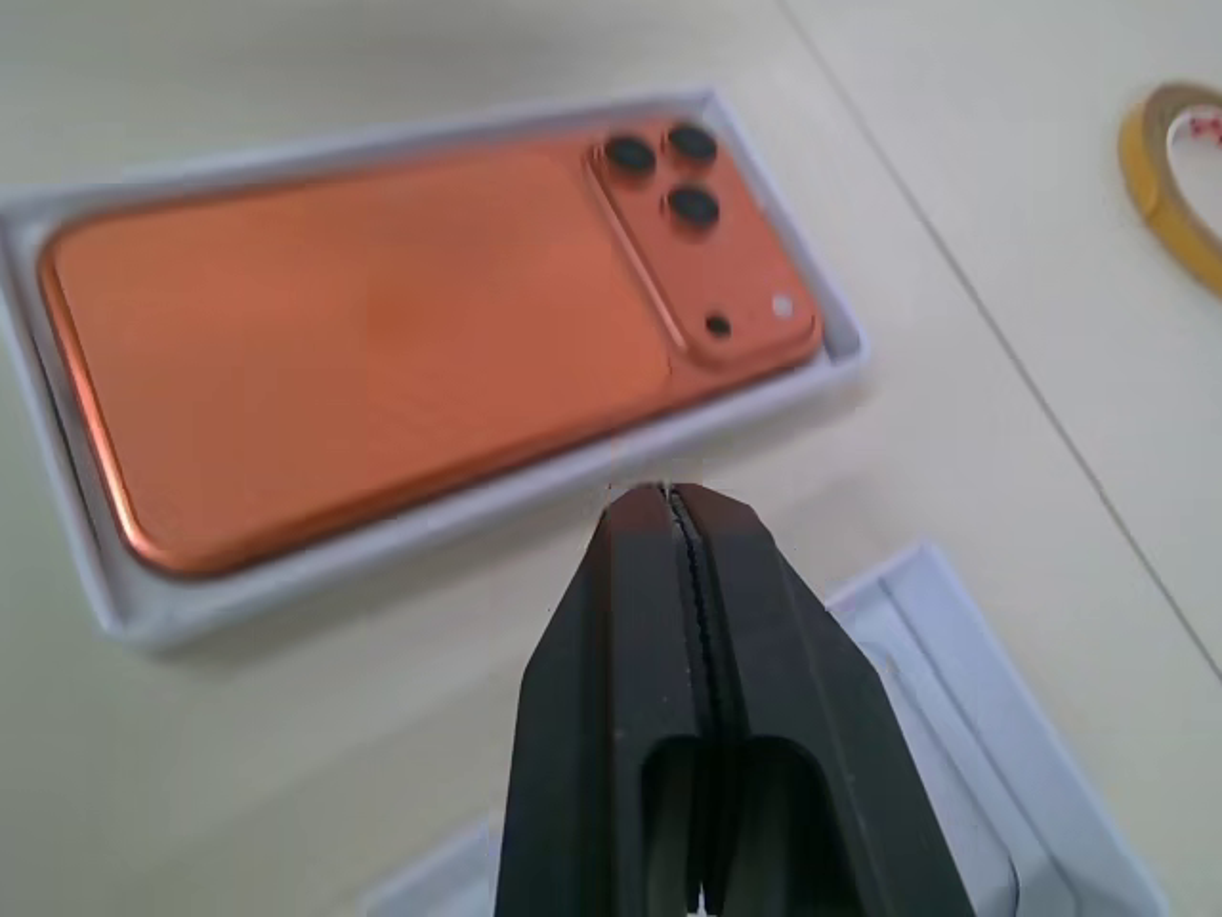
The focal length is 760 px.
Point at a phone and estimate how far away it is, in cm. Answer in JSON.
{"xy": [613, 237], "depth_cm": 20.4}
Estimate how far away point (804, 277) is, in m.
0.23
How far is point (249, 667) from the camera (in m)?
0.15
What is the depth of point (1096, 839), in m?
0.17
